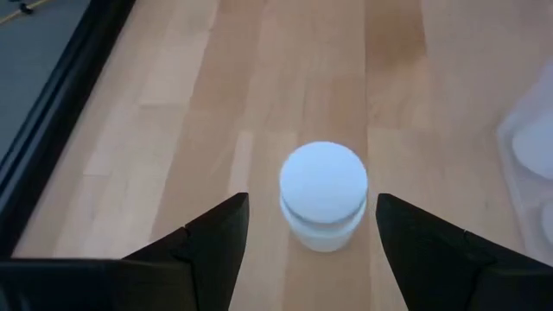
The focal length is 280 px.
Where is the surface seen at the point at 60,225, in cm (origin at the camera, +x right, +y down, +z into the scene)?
(-15.2, 4.6, 19.1)

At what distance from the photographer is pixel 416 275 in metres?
0.077

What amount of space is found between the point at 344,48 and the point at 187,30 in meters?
0.139

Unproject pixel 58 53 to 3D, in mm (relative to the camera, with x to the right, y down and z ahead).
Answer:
(-195, -93, 244)

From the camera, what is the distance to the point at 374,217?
0.163 m

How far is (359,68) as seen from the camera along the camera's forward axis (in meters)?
0.203

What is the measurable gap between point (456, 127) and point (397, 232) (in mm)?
127

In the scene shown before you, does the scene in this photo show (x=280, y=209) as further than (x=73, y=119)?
No

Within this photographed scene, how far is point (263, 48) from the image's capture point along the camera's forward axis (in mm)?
223

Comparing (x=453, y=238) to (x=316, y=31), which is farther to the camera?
(x=316, y=31)

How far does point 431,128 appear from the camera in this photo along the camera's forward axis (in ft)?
0.588

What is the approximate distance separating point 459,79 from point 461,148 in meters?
0.055

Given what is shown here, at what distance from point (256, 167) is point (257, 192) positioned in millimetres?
17

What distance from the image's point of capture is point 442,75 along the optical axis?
0.640 ft

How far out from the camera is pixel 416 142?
6.96 inches

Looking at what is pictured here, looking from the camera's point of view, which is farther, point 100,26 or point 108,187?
point 100,26

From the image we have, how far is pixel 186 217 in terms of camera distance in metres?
0.178
